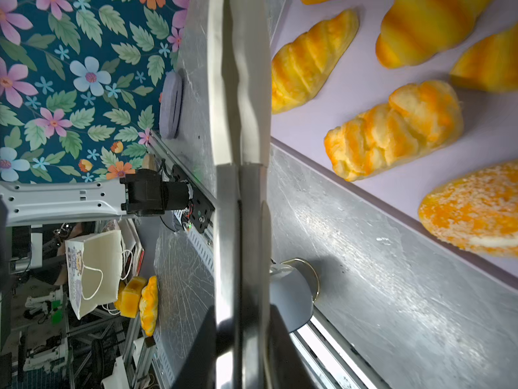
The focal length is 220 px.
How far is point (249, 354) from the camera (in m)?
0.07
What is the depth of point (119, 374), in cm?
82.8
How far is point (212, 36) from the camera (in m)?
0.07
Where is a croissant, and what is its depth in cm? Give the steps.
Pixel: (303, 62)
Opposite edges: (286, 44), (330, 73)
Apparent span = sqrt((330 - 286)^2 + (73 - 44)^2) = 53 px
Real span ≈ 6.5 cm
Distance = focal length * real span / apparent span = 220 * 6.5 / 53 = 27.0 cm
